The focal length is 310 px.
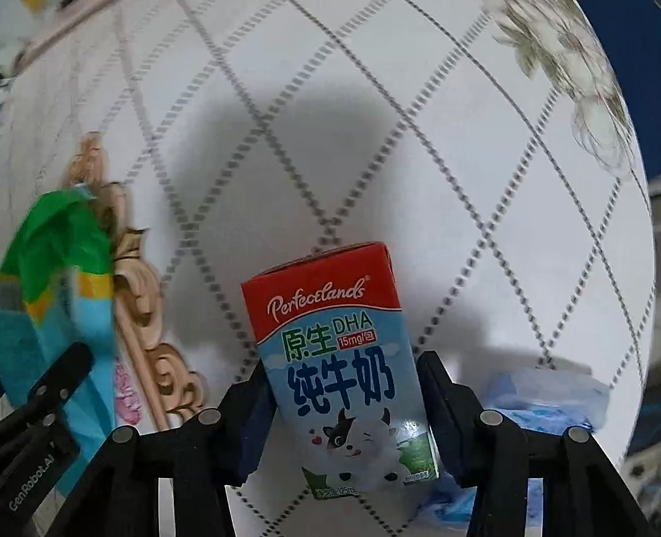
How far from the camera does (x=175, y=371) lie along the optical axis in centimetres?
13.6

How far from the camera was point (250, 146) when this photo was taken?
14.0 cm

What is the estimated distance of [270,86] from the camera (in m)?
0.141

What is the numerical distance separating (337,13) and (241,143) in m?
0.105

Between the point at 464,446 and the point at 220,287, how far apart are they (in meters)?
0.118

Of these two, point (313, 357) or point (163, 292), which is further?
point (163, 292)

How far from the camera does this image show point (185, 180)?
0.456ft

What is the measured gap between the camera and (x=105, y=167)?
14.3cm

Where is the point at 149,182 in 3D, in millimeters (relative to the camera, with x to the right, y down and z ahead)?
(-96, -46, 139)

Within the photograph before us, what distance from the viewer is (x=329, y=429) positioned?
0.308 ft

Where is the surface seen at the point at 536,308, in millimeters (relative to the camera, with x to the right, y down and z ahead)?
(101, 19, 128)

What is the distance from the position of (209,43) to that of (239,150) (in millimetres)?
85

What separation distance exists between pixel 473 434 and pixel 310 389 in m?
0.052

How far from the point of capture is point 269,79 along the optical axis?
141 millimetres

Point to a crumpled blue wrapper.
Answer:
[543, 398]

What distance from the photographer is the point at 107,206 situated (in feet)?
0.470

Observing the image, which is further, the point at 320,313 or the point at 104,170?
the point at 104,170
